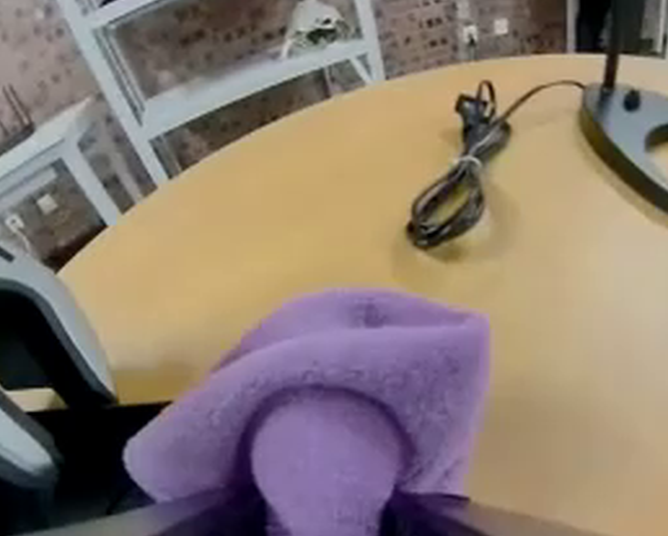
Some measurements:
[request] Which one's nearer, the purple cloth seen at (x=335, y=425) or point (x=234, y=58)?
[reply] It looks like the purple cloth seen at (x=335, y=425) is nearer.
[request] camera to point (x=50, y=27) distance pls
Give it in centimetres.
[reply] I'd say 146 cm.
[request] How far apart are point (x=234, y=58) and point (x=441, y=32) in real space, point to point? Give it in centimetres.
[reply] It comes to 117 cm.
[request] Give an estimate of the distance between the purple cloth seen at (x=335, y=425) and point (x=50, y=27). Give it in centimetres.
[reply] Around 226 cm, point to point.
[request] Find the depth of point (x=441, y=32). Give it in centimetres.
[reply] The camera is 206 cm from point (x=441, y=32).
